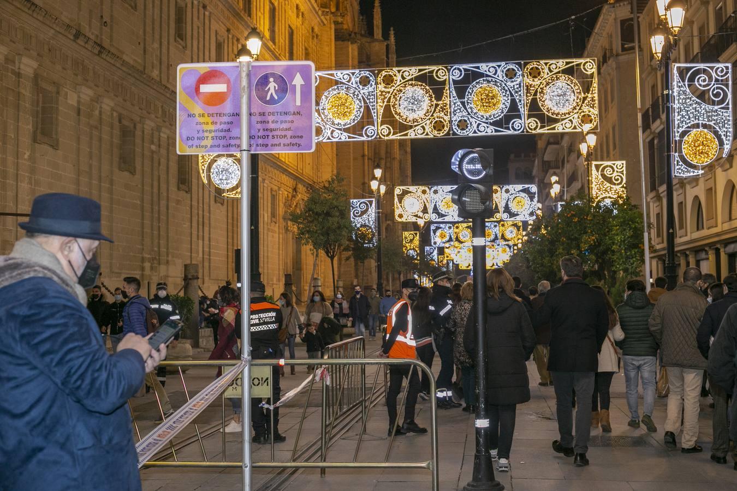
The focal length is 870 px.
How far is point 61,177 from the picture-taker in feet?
70.3

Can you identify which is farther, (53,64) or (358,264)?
(358,264)

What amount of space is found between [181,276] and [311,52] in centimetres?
3015

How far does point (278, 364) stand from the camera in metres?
6.43

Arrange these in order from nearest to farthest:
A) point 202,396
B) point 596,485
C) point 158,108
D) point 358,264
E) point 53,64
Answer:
point 202,396 < point 596,485 < point 53,64 < point 158,108 < point 358,264

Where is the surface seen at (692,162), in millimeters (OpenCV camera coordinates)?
(6663, -1701, 17797)

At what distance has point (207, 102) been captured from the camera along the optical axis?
5648 mm

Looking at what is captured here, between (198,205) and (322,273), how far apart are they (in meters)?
24.2

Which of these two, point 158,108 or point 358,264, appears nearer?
point 158,108

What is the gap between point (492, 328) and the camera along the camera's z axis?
8234 mm

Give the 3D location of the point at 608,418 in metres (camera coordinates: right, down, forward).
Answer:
(2.99, 2.16, 10.77)

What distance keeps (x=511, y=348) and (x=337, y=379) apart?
2.62 meters

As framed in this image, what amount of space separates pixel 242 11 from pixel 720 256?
23074 mm

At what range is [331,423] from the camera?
9211 millimetres

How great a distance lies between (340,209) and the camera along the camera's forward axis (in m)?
39.2

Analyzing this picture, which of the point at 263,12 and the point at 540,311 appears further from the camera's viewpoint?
the point at 263,12

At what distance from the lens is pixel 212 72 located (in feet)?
18.5

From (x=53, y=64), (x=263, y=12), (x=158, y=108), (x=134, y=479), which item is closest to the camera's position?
(x=134, y=479)

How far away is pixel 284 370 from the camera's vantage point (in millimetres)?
18891

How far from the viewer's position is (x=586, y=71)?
20625mm

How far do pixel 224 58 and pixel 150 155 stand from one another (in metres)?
10.6

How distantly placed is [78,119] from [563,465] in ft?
58.0

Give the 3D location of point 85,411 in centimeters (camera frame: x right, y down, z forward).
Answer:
(-102, 60, 312)
